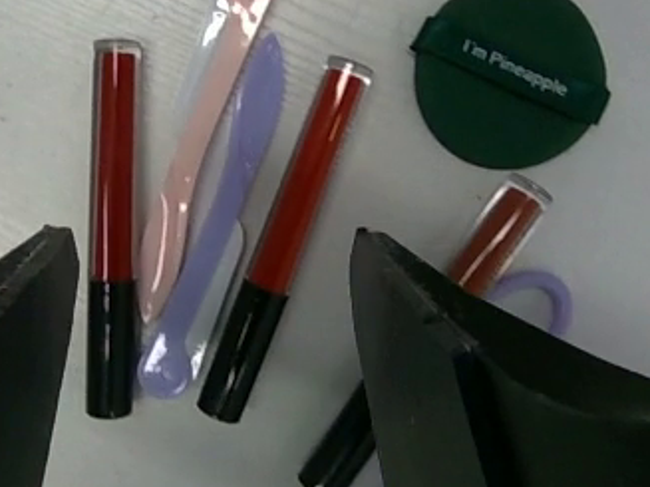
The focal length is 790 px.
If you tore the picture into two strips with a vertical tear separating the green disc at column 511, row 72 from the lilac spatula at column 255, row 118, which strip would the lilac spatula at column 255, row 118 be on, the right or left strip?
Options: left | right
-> left
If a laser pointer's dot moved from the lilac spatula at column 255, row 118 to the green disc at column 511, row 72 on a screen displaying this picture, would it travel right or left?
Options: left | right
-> right
